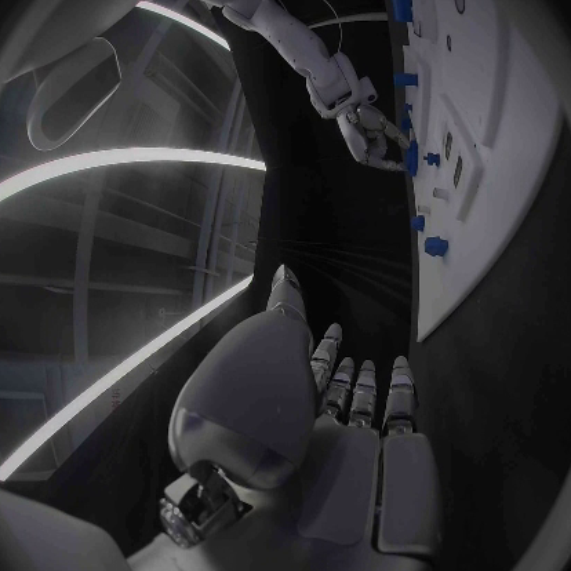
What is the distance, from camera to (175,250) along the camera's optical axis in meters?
1.902

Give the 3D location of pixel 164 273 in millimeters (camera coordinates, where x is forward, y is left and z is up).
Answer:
(1936, 1396, 124)

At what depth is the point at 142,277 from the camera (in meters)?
1.718

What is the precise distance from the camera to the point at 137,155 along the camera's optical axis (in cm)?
108.3

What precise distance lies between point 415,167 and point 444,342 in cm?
21.5

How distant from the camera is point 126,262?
1548 millimetres

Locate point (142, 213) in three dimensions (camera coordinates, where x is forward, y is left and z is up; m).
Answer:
(1.698, 1.575, 0.669)

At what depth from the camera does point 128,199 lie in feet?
5.030

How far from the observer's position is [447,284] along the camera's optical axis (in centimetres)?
12.6

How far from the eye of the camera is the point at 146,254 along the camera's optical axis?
5.679 ft

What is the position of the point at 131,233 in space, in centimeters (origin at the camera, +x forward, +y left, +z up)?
(147.9, 150.9, 43.2)

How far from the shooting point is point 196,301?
2105mm

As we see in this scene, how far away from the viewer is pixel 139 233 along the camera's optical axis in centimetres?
154.7
